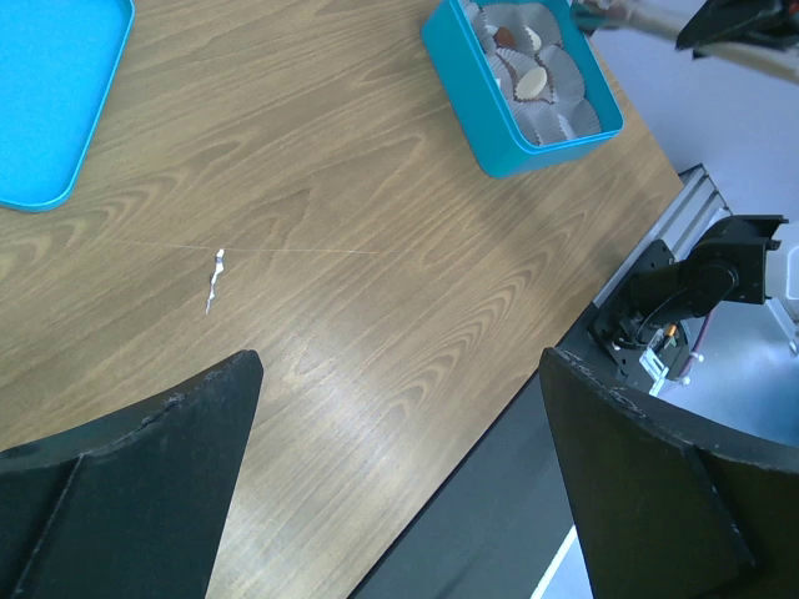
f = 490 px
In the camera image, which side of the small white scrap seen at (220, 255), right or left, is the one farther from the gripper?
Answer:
left
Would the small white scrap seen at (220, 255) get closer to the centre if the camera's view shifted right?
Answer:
no
